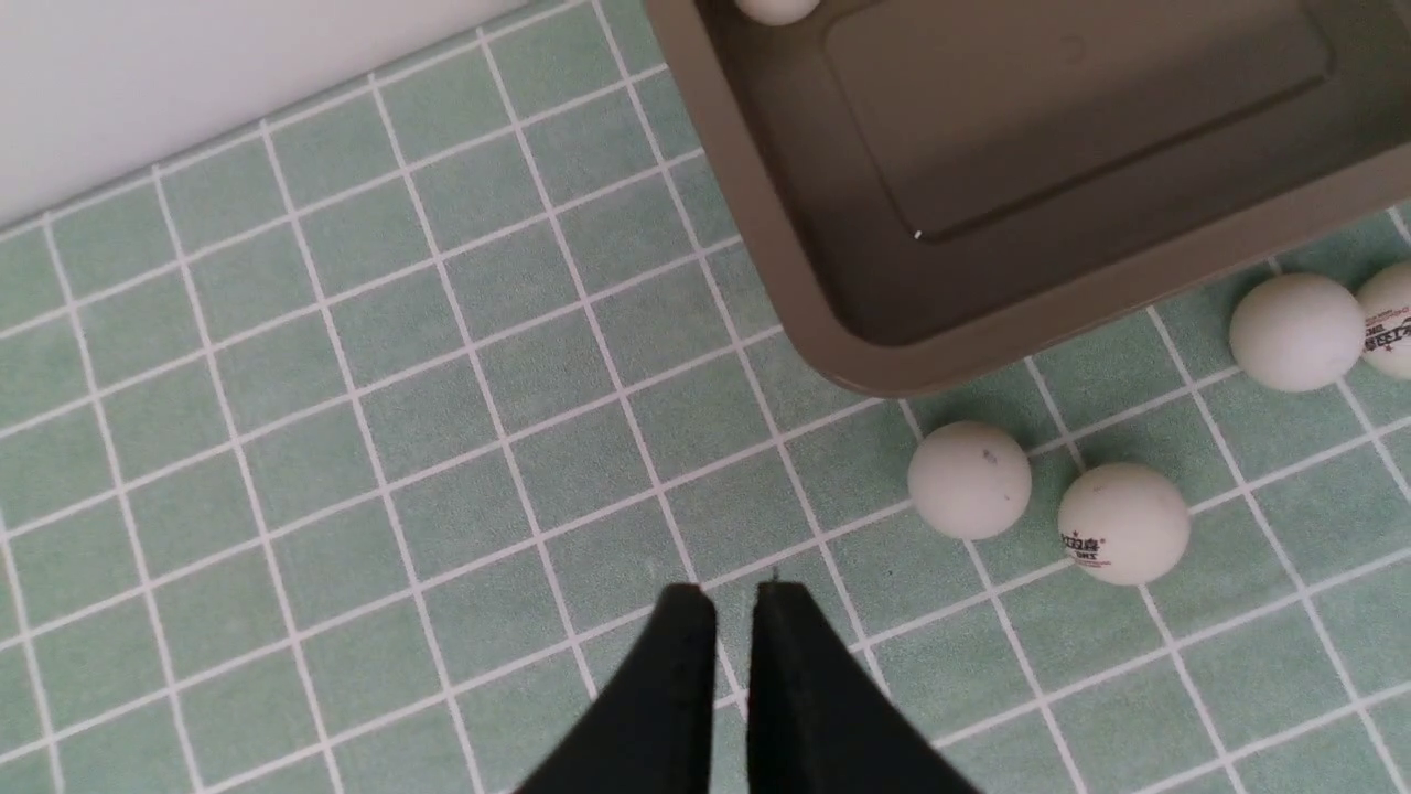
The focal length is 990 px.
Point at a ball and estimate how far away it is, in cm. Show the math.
Pixel: (967, 475)
Edges: (911, 461), (1028, 500)
Apparent span = √((1028 - 911)² + (500 - 461)²) = 123 px
Real span ≈ 3.9 cm
Depth = focal length · real span / apparent span = 990 · 3.9 / 123 = 31.4 cm
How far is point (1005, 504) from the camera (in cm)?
32.4
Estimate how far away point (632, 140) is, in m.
0.394
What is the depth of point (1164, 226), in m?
0.369
